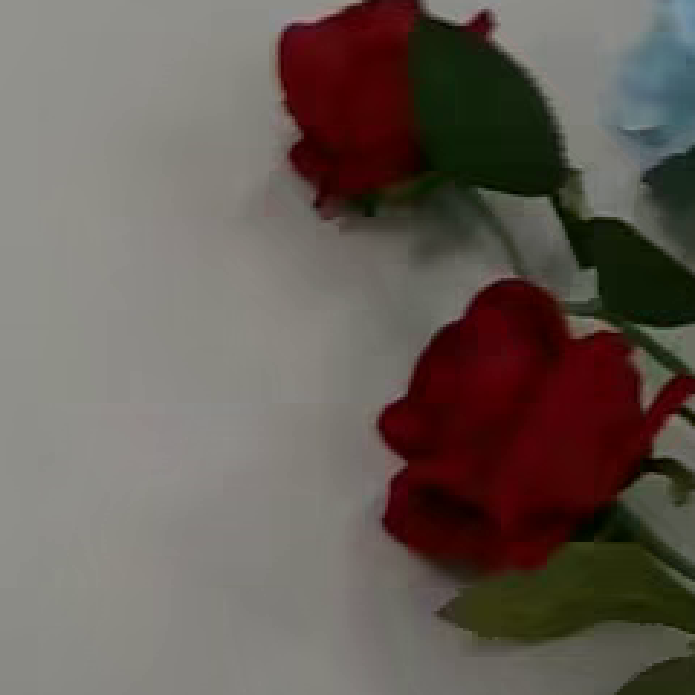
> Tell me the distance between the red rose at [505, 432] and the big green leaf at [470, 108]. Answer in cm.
13.3
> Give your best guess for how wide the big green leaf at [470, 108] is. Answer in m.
0.043
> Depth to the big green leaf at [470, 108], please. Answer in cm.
37.2
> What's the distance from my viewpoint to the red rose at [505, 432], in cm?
28.9
